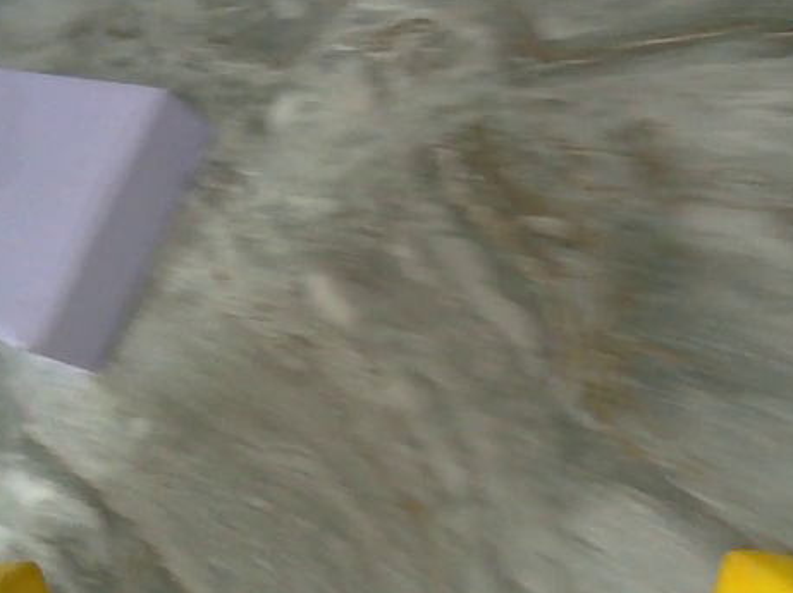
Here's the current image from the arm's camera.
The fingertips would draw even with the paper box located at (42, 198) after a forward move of 274 mm.
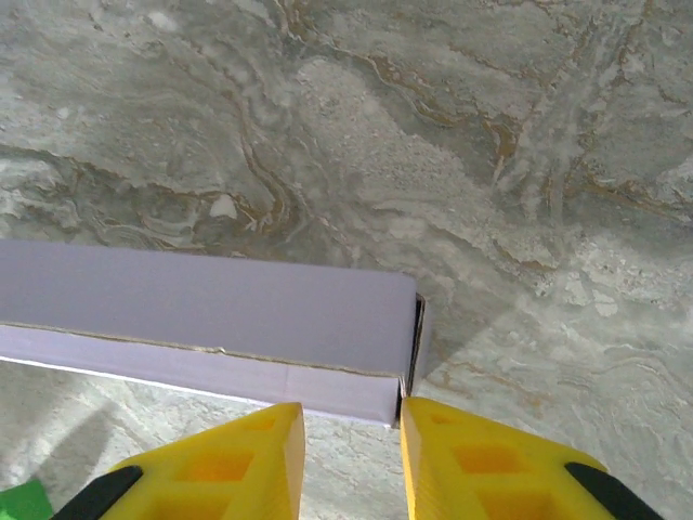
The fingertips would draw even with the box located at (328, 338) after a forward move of 32 mm.
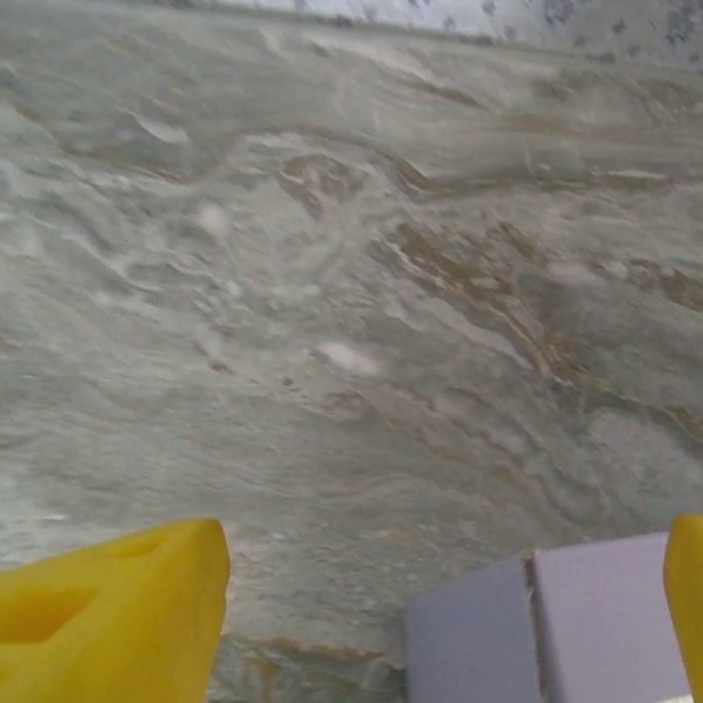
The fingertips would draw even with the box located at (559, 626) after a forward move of 37 mm.
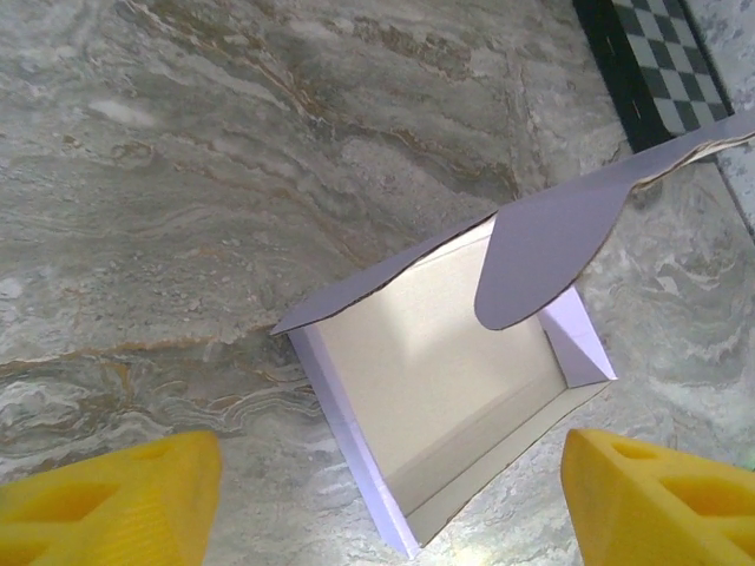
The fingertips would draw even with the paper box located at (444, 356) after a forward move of 200 mm.
